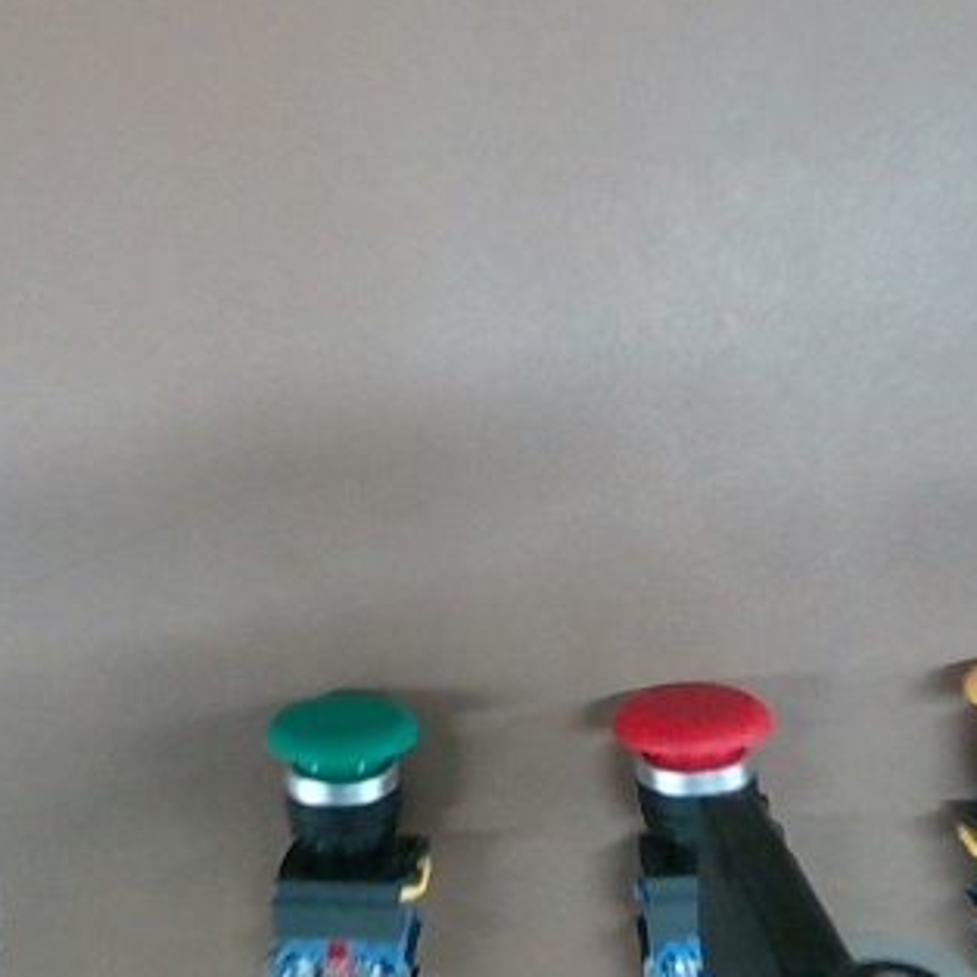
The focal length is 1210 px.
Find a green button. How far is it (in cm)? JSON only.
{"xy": [343, 735], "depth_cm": 30.0}
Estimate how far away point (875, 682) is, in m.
0.306
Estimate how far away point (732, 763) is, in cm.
28.6
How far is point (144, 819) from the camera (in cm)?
32.9
